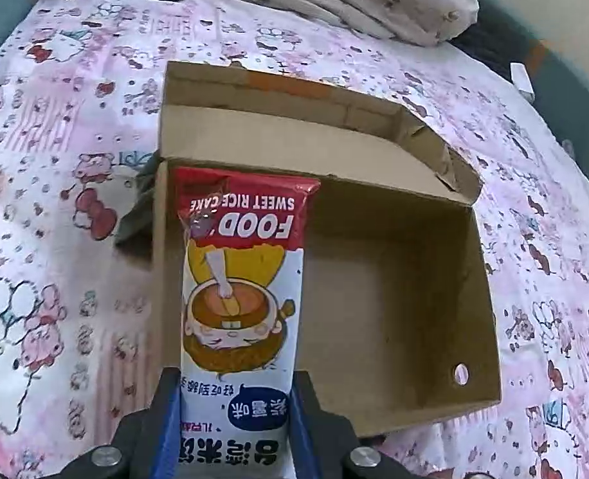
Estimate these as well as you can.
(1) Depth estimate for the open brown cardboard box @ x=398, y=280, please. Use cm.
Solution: about 41.1 centimeters
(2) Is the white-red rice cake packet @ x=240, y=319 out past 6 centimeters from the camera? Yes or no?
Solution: yes
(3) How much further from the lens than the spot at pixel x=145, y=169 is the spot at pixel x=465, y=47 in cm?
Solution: about 78.5 centimeters
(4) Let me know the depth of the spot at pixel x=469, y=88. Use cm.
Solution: about 93.8 centimeters
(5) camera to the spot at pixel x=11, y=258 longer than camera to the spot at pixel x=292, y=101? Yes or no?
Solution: no
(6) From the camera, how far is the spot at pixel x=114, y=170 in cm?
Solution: about 39.3 centimeters
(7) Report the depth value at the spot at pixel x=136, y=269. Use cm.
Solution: about 34.3 centimeters
